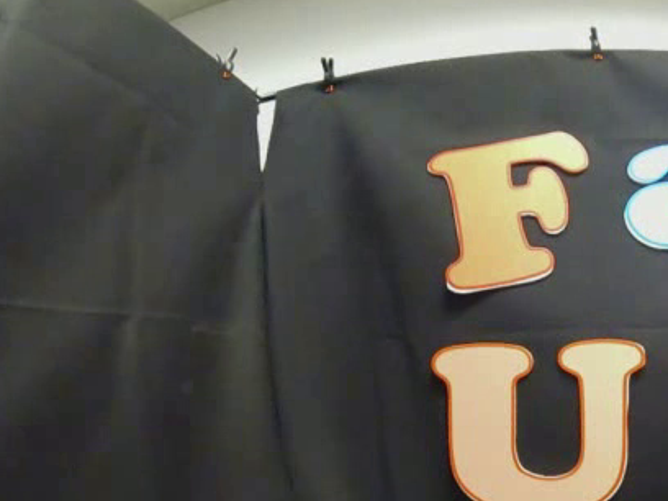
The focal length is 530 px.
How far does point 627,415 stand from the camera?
25.97 inches

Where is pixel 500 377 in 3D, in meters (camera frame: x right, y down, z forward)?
(0.263, 0.225, 0.774)

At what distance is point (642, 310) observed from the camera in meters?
0.708

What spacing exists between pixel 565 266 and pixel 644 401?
0.920ft

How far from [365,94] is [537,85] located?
0.363 metres

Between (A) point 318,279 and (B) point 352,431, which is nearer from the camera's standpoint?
(B) point 352,431

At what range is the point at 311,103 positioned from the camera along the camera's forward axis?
1170 mm

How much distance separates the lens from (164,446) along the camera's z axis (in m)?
0.632

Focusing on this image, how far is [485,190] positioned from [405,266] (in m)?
0.209

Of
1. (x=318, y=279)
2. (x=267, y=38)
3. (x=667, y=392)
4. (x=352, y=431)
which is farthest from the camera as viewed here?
(x=267, y=38)

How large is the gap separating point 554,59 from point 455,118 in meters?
0.265

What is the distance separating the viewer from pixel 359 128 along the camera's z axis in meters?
1.088

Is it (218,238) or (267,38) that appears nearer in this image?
(218,238)

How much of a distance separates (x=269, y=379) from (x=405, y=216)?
40.5 cm

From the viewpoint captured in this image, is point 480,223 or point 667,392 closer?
point 667,392

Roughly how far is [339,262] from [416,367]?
26.5 centimetres

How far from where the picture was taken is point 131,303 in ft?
2.213

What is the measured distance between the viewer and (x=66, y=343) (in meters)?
0.558

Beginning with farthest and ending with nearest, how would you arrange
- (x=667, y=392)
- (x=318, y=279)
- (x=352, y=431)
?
(x=318, y=279)
(x=352, y=431)
(x=667, y=392)

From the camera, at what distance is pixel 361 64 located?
1287mm

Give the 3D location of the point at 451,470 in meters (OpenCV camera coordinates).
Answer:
(0.188, 0.411, 0.775)

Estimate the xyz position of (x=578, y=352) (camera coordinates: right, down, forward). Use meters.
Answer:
(0.376, 0.168, 0.728)

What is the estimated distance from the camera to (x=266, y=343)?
0.913 meters
